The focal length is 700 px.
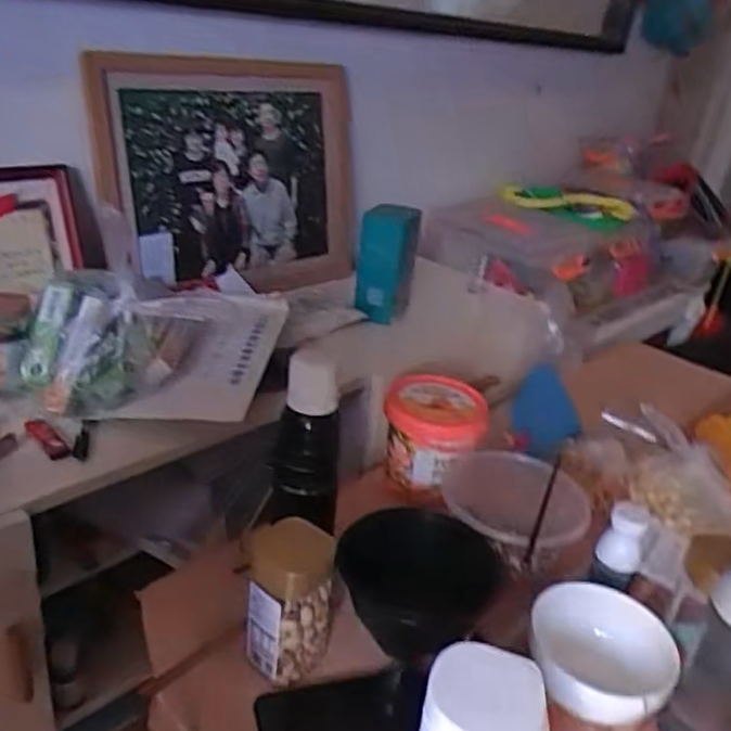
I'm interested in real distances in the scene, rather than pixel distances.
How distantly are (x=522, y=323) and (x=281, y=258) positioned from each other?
1.406 ft

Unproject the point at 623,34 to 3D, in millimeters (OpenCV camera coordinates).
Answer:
(631, -811, 1723)

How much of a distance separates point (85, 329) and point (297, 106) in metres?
0.62

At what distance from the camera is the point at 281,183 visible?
1198 millimetres

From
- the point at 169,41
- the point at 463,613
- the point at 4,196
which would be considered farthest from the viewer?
the point at 169,41

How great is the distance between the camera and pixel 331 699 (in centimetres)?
76.5

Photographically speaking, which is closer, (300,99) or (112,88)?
(112,88)

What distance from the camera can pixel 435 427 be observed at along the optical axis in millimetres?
869

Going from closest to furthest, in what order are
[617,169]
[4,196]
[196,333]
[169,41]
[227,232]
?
1. [196,333]
2. [4,196]
3. [169,41]
4. [227,232]
5. [617,169]

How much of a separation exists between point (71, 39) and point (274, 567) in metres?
0.78

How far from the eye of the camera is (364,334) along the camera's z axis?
3.807ft

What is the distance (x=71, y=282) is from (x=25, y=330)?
85mm

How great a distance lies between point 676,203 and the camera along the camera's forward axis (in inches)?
71.57

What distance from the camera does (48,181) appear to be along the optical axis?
95.9 cm

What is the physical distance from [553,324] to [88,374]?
742mm

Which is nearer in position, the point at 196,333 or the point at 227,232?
the point at 196,333

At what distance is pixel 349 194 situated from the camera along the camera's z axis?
4.445ft

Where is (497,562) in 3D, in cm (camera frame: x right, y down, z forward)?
(14.4, 21.5, 76.8)

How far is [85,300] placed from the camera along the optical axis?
77.9 centimetres

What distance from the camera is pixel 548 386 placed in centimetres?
116.9

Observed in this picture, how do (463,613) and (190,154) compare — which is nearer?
(463,613)

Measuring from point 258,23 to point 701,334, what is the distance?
1.53 meters

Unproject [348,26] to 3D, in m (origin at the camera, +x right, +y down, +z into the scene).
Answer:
(-0.030, -0.599, 1.245)
